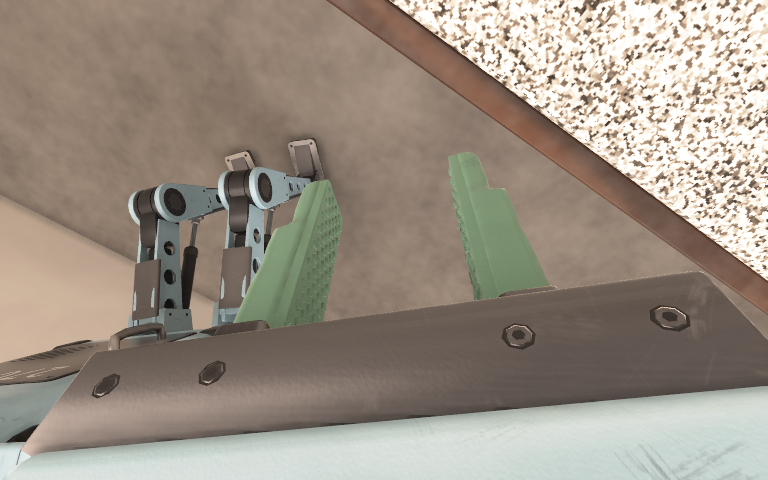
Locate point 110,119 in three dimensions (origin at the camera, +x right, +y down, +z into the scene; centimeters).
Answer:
(-90.2, -39.7, 128.6)

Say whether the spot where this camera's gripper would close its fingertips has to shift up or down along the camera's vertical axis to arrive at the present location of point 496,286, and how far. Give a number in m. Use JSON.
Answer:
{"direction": "down", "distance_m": 0.029}

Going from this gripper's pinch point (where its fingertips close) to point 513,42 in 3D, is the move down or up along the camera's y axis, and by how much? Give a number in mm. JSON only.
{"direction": "up", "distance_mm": 189}

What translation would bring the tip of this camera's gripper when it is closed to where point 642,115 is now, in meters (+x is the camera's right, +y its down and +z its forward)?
(0.286, -0.120, 0.285)

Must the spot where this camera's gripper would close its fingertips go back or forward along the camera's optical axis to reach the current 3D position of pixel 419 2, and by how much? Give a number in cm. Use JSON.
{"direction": "forward", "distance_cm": 25.0}

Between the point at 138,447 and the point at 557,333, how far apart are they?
0.210 feet

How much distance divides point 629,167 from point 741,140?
115 millimetres

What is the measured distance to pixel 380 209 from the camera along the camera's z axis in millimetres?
1359

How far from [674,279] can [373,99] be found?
3.914 feet

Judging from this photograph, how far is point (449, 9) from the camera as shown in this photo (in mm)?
402

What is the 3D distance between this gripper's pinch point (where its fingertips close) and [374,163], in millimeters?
1147

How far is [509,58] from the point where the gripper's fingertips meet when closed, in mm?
347

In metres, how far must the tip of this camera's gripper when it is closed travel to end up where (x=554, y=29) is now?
0.36

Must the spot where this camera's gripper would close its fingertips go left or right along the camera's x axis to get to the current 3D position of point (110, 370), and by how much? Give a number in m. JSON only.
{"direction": "left", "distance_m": 0.054}

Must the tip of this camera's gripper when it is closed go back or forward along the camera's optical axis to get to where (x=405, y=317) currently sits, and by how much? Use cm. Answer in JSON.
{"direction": "back", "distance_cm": 8.5}

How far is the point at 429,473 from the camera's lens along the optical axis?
0.04 m

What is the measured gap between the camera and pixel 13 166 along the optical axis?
141.6 cm

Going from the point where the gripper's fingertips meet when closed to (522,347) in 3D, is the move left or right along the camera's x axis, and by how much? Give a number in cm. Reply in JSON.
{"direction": "right", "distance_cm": 1.7}

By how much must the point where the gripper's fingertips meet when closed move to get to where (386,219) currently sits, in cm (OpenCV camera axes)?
(0.5, -5.3, 122.6)

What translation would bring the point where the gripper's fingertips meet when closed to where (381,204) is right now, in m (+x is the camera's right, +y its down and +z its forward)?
(-0.012, -0.103, 1.198)
